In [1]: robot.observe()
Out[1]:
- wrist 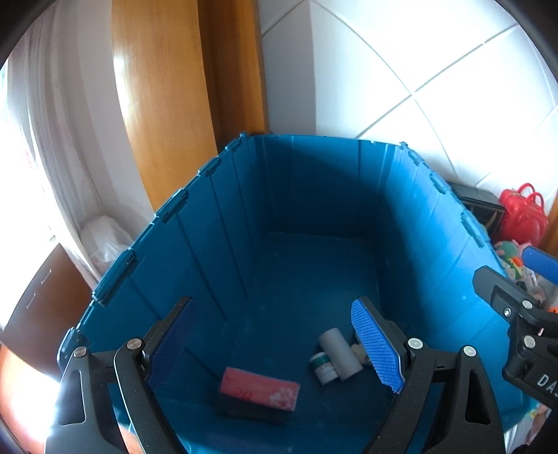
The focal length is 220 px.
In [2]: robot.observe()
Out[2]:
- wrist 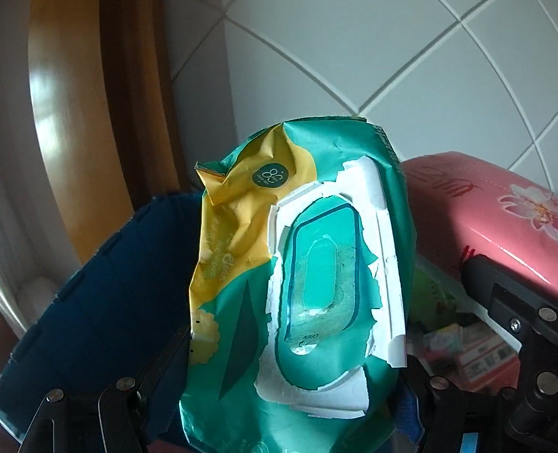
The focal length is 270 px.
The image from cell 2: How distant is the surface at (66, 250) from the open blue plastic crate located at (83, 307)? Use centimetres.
Approximately 88.9cm.
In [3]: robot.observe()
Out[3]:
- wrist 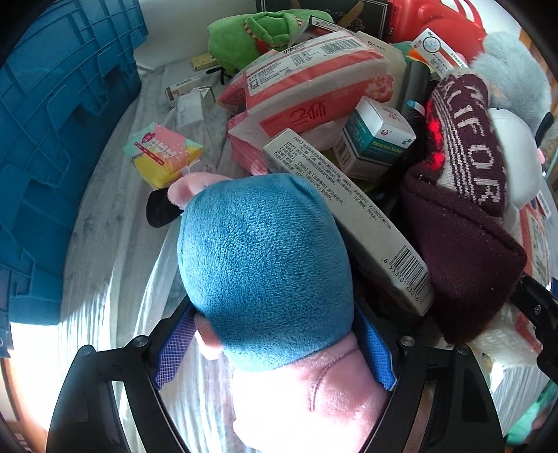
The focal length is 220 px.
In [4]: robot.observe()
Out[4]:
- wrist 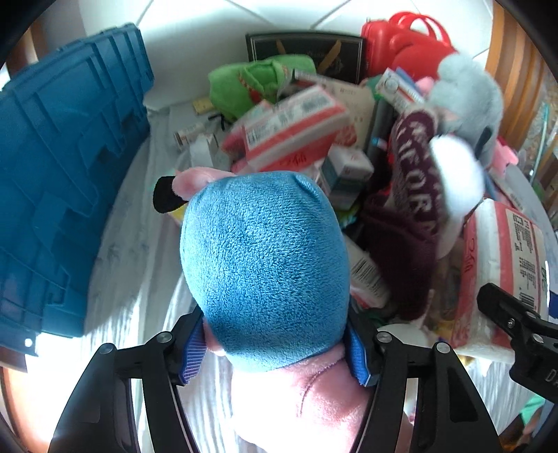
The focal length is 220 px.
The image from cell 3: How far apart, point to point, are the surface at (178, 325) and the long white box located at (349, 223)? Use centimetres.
Somewhere around 9.6cm.
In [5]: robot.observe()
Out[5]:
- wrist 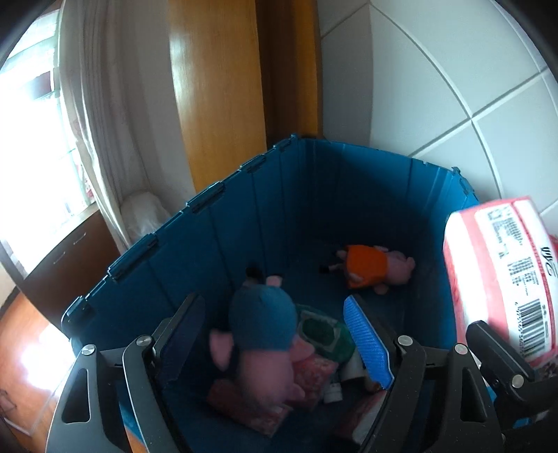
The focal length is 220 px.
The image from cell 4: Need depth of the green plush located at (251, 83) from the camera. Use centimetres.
About 31.7cm from the camera.
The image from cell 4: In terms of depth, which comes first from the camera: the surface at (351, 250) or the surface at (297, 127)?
Going with the surface at (351, 250).
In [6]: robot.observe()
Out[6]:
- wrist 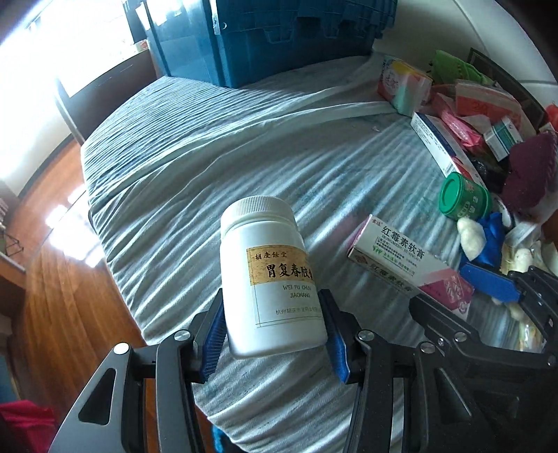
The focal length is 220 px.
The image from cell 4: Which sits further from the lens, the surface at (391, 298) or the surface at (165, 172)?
My answer is the surface at (165, 172).
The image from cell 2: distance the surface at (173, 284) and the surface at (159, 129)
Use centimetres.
roughly 35.8cm
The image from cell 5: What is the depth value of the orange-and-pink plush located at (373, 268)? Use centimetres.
Maybe 45.1cm.
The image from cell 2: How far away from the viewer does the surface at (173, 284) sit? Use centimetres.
Looks like 58.2cm.
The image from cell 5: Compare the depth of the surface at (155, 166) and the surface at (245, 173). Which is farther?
The surface at (155, 166) is the more distant one.
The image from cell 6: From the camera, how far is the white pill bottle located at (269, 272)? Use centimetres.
Its depth is about 9.0cm.
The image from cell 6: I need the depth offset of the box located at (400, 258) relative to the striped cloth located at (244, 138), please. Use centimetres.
Looks like -6.7cm.
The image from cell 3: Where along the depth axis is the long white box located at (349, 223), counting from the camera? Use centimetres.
Approximately 10.6cm.
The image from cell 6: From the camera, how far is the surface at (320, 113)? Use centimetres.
About 19.8cm.
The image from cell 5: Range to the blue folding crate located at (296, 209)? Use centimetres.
Its depth is about 51.3cm.
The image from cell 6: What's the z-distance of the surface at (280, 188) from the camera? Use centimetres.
It's roughly 16.8cm from the lens.
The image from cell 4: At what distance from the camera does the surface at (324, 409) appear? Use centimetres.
Roughly 6.2cm.
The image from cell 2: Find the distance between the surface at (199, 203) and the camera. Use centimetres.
It's roughly 59.8cm from the lens.
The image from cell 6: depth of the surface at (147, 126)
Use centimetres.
It's 24.4cm away.
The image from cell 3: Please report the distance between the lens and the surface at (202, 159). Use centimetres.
It's 13.9cm away.
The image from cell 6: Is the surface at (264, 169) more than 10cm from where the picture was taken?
yep
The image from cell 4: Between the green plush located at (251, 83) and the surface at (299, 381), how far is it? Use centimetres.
42.1cm or so.
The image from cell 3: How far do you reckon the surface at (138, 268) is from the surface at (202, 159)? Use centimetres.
It comes to 12.1cm.
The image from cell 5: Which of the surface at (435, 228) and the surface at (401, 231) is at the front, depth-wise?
The surface at (435, 228), it seems.
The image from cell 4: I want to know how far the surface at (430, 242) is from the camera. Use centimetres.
I'd say 11.6cm.
